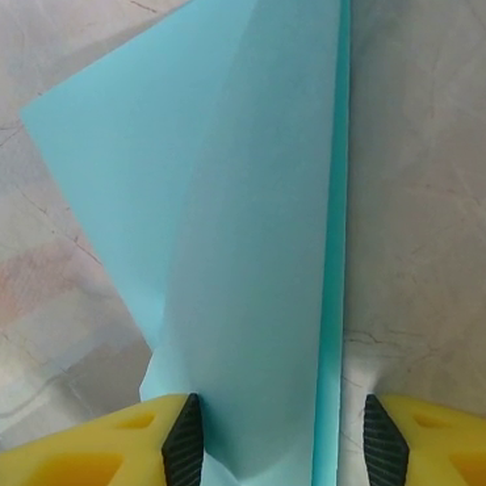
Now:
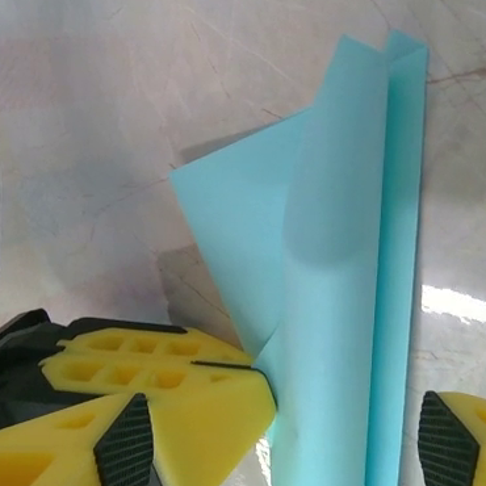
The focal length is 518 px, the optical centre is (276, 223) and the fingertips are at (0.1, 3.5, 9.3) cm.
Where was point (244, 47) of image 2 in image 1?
out of view
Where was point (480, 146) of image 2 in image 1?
[426, 21]
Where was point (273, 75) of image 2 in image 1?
out of view
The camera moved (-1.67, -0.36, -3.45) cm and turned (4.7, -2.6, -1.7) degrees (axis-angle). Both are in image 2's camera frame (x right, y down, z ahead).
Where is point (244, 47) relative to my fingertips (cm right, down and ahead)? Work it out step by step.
In image 1: out of view, so can't triangulate
Depth by eye ≈ 12.6 cm
Right of the camera = (x − centre x) × depth ÷ focal length = (244 − 276) × 12.6 ÷ 518 = -0.8 cm
Down from the camera = (y − centre y) × depth ÷ focal length = (47 − 223) × 12.6 ÷ 518 = -4.3 cm
Offset = (right, down, depth) − fingertips = (-0.8, -4.3, 12.6) − (0.1, 3.5, 9.3) = (-0.9, -7.8, 3.3) cm
Between the fingers? no
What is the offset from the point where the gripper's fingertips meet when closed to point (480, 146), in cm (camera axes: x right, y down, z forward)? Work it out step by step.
In image 1: (426, 21)
Lens distortion: small
Corrected for the turn = (426, 21) rotated by (-4.7, 2.6, 1.7) degrees = (453, 71)
Shift in y = 71 − 146 = -75 px
Pixels from centre = 71 − 223 = -152 px
Depth = (focal length × move down − pixels from centre × move ahead) ÷ shift = (518 × (-0.36) − (-152) × (-3.45)) ÷ (-75) = (-186.48 − 524.4) ÷ (-75) = -710.88 ÷ (-75) = 9.5 cm
Right of the camera = (x − centre x) × depth ÷ focal length = (480 − 276) × 9.5 ÷ 518 = 3.7 cm
Down from the camera = (y − centre y) × depth ÷ focal length = (146 − 223) × 9.5 ÷ 518 = -1.4 cm
Offset = (right, down, depth) − fingertips = (3.7, -1.4, 9.5) − (0.1, 3.5, 9.3) = (3.6, -4.9, 0.2) cm
Between the fingers? no
